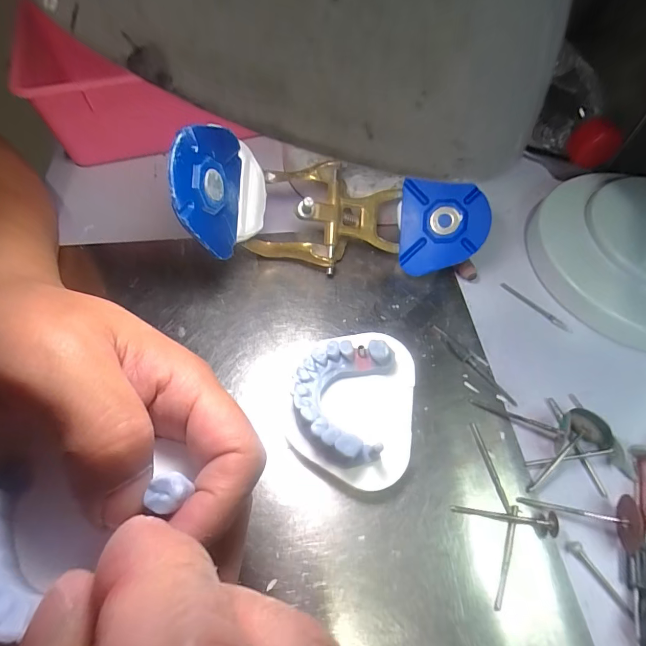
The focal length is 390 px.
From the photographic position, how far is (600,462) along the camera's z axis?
20.0 centimetres

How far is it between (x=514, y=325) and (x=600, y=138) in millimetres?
164

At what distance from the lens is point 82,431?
10.2cm

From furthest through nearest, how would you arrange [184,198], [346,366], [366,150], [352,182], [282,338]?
[352,182]
[282,338]
[346,366]
[184,198]
[366,150]

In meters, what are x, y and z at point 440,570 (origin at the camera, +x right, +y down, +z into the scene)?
(0.051, 0.108, 0.171)

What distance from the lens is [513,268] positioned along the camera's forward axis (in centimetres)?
26.4

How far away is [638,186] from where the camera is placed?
0.911ft

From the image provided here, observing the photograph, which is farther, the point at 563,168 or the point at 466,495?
the point at 563,168

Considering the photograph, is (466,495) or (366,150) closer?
(366,150)

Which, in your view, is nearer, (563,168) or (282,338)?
(282,338)

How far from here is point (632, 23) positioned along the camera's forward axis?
0.307 m

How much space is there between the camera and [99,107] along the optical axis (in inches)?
10.54

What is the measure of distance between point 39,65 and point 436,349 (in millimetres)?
427

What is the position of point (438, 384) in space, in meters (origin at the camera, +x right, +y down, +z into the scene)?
(0.064, 0.034, 0.218)

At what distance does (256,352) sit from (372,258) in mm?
102

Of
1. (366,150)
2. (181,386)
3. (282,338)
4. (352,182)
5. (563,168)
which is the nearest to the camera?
(366,150)

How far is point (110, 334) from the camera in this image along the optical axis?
123 millimetres

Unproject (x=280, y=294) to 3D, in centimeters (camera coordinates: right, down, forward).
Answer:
(-2.7, -1.8, 24.7)

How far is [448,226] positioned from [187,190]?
15.2 cm

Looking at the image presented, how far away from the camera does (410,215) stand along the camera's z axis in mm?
244

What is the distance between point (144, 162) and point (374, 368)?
0.250 metres

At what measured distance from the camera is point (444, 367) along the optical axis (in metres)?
0.224

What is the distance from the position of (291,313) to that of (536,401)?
0.147 m
